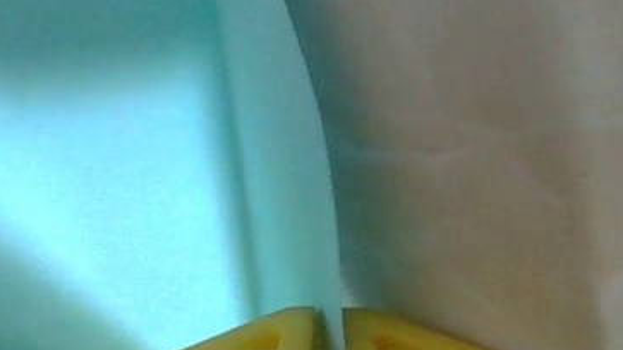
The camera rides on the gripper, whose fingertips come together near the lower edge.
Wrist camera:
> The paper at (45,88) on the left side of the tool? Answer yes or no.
yes
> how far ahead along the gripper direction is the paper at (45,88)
around 3.0 cm
